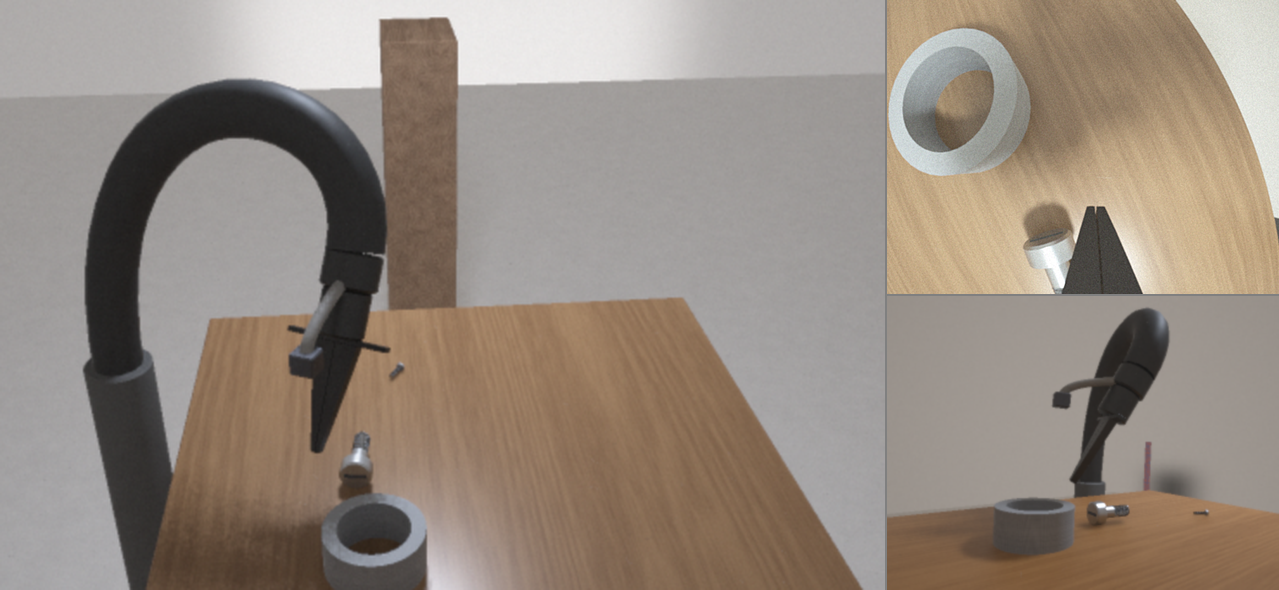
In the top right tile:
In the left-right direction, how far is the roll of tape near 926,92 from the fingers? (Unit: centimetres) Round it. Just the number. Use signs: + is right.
-14
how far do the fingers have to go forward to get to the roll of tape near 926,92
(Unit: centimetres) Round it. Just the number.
8
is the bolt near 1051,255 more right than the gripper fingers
No.
